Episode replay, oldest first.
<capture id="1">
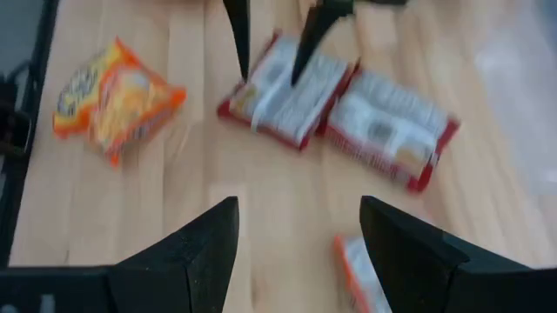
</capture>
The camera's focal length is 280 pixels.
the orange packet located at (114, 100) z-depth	30.1 centimeters
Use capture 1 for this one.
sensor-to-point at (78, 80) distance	31.0 centimeters
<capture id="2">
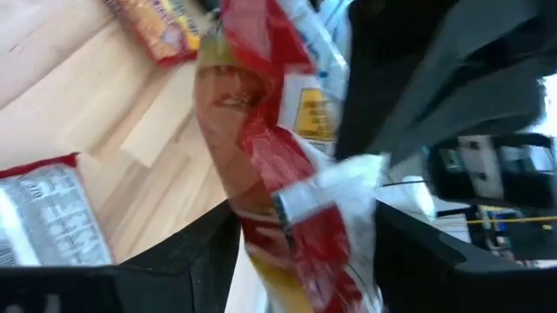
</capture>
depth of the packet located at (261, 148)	8.1 centimeters
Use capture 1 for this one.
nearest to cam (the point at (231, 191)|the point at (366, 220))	The point at (366, 220)
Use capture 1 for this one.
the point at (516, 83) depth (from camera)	39.4 centimeters
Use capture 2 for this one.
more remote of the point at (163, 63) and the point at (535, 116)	The point at (163, 63)
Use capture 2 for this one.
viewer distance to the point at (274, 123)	8.2 centimeters
